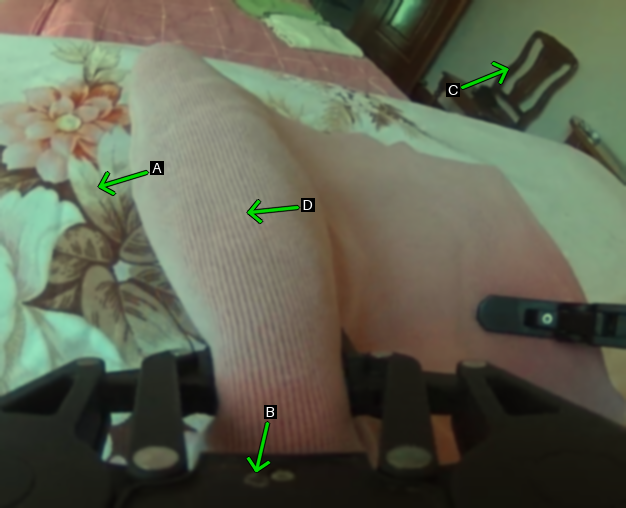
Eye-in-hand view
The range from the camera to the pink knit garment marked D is 4.7 in.
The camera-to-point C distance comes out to 84.1 in.
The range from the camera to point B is 2.3 in.
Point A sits 7.4 in from the camera.
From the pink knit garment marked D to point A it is 4.3 in.
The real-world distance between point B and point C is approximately 102.4 in.
